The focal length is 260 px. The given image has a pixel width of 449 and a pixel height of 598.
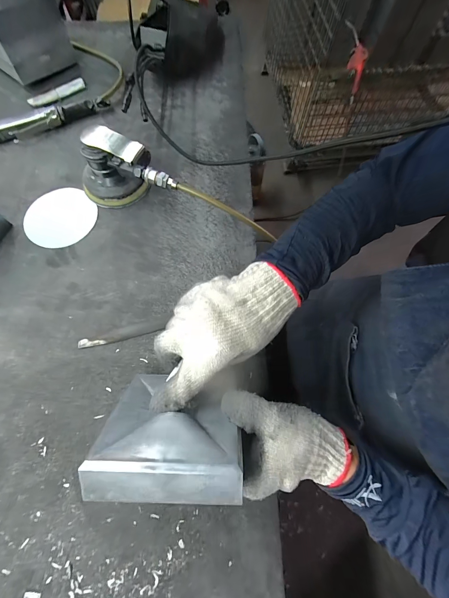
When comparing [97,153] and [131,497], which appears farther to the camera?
[97,153]

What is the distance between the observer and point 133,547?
0.949ft

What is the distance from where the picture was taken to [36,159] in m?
0.483

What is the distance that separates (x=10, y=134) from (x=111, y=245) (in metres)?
0.313

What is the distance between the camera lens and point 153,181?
383 millimetres

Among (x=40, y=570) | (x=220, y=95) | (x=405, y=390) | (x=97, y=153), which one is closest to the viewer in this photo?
(x=405, y=390)

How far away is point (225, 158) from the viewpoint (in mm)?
485

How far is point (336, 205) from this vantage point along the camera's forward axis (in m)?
0.314

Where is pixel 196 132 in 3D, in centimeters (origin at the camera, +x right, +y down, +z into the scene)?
(-5.3, -31.8, 50.2)

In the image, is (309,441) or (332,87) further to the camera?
(332,87)

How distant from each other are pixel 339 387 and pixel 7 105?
0.846 meters

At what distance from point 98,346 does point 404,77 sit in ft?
5.049

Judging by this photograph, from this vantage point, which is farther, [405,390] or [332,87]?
[332,87]

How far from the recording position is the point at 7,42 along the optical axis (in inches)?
19.07

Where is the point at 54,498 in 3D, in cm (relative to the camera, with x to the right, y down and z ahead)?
(-19.7, 23.1, 30.4)

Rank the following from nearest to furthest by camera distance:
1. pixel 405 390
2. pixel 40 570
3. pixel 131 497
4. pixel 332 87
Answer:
pixel 131 497, pixel 405 390, pixel 40 570, pixel 332 87

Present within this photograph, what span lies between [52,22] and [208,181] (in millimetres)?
468

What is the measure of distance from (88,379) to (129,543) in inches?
7.49

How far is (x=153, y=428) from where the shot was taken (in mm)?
239

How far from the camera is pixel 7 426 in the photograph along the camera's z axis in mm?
330

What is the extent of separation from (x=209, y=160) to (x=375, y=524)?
0.557m

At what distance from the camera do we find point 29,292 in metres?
0.391

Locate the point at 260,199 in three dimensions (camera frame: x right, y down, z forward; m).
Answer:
(0.194, -0.542, 1.422)
